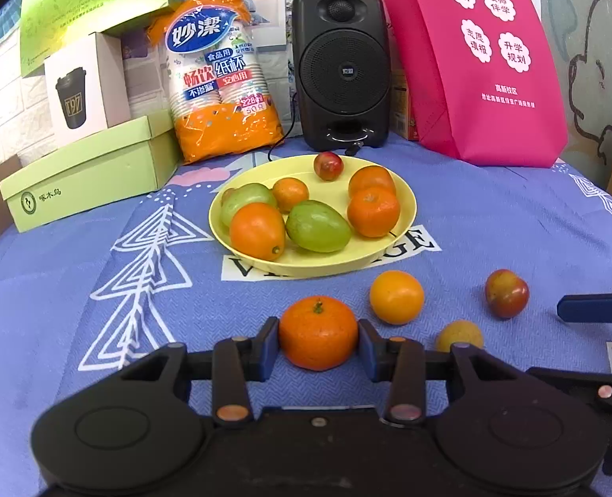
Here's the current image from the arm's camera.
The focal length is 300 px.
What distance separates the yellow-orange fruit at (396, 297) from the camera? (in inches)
6.2

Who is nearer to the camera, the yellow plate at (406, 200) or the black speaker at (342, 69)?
yellow plate

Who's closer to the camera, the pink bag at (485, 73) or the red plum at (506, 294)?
red plum

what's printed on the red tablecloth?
The tablecloth is blue, not red, and it has white line-drawn tree shapes and some lettering on it.

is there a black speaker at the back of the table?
Yes, behind the fruit plate.

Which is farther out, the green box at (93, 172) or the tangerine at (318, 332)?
green box

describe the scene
A black two-fingered gripper is holding an orange citrus fruit above a table with a patterned cloth. Behind it is a plate of mixed fruit, with a few more loose fruits on the cloth. Boxes, a bag of paper cups, a speaker and a shopping bag stand along the back.

